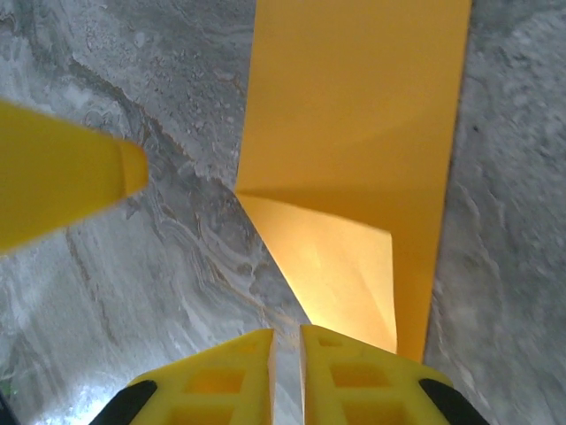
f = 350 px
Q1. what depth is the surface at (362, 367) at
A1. 7.1 centimeters

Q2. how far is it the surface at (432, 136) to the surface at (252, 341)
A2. 9.7 centimeters

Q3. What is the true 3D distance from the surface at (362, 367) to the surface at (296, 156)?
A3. 10.6 centimeters

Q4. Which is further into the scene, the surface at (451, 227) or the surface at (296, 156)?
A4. The surface at (296, 156)

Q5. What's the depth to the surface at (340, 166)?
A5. 14.7 centimeters

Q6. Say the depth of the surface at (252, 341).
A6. 8.1 centimeters

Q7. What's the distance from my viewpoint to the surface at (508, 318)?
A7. 11.5 centimeters

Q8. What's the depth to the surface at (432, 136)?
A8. 12.8 centimeters

